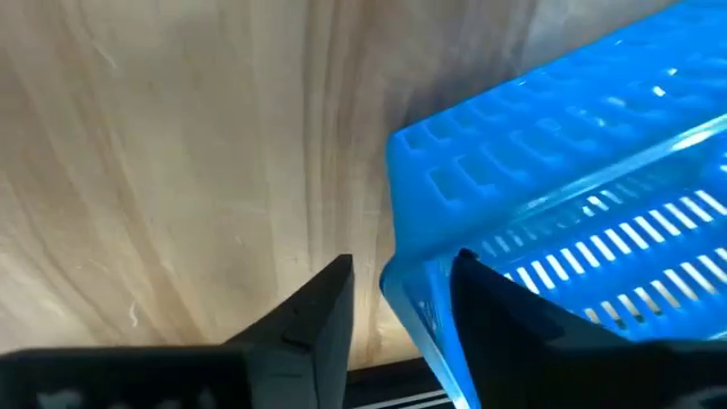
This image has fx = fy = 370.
In this photo, of the spot at pixel (365,48) and the loose blue basket at (568,227), the one closer to the camera is the spot at pixel (365,48).
From the viewpoint of this photo, the spot at pixel (191,265) is thirteen centimetres away.
The spot at pixel (365,193) lies at roughly thirteen centimetres from the camera.
Measured from the camera, the spot at pixel (131,286) is twelve centimetres away.
